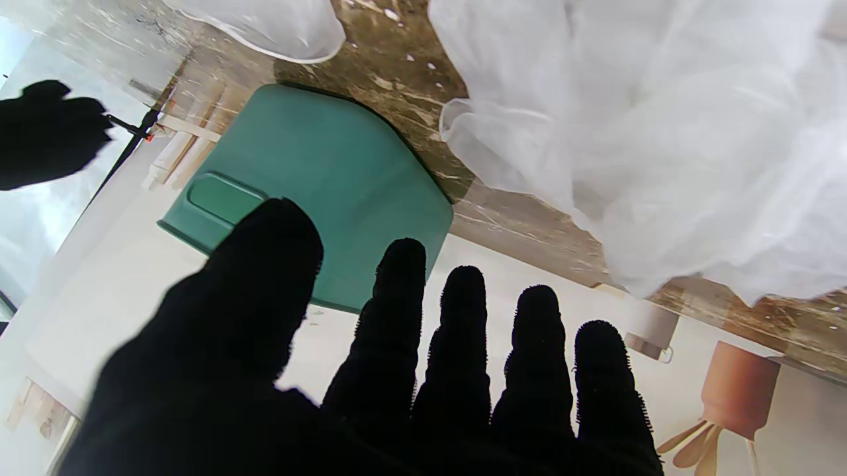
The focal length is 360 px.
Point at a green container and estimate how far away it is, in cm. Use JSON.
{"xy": [307, 149], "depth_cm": 26.0}
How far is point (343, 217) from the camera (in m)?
0.266
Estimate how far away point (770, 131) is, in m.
0.112
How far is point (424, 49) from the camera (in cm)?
17.9
